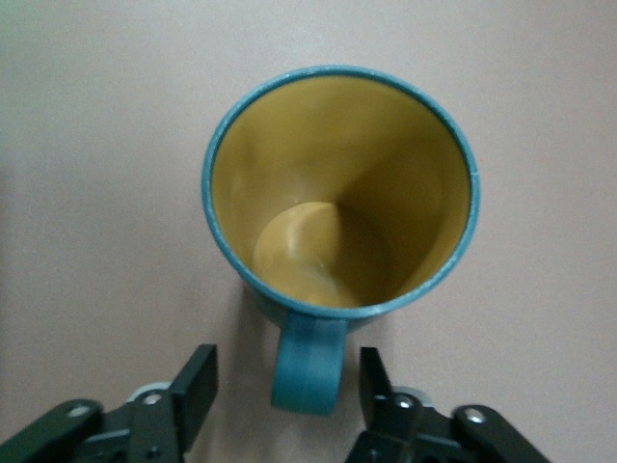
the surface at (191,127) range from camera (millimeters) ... 225
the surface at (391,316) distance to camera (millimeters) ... 190
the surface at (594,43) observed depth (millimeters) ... 268
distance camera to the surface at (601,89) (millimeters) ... 252
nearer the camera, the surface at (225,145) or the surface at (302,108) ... surface at (225,145)
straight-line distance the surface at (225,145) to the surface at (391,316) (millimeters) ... 123
